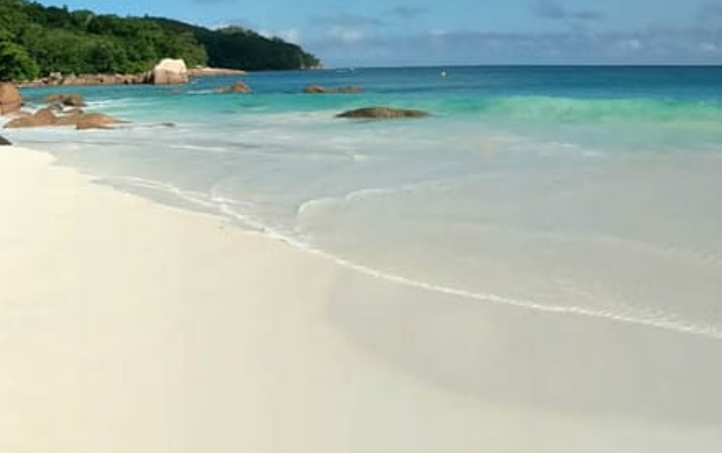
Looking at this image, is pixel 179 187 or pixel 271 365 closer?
pixel 271 365

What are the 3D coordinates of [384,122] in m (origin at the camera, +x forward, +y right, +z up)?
(22.78, 0.70, 2.87)

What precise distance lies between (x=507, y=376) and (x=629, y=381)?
56 cm

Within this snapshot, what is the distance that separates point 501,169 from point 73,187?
531 centimetres

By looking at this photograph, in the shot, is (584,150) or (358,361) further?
(584,150)

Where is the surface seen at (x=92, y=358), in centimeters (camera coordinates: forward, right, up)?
(434, -125, -62)

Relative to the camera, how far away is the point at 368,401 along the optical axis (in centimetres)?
364

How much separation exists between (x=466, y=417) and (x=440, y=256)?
2811 millimetres

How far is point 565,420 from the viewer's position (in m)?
3.33

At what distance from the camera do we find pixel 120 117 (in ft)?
94.8

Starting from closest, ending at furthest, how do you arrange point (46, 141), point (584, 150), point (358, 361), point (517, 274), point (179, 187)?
point (358, 361)
point (517, 274)
point (179, 187)
point (584, 150)
point (46, 141)

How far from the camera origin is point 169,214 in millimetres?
8140

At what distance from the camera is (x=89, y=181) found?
35.8 ft

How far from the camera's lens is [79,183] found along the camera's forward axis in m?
10.6

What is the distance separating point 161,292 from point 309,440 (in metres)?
2.40

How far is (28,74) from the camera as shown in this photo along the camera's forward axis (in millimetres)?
66422

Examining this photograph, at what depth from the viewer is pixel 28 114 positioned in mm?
28042

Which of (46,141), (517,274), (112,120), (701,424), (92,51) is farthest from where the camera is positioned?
(92,51)

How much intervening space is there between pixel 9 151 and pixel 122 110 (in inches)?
752

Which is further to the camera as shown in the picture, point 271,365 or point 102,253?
point 102,253

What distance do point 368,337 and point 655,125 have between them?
1755 cm

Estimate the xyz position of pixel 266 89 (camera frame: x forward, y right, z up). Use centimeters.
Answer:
(5329, -569, 866)

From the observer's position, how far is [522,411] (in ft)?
11.3
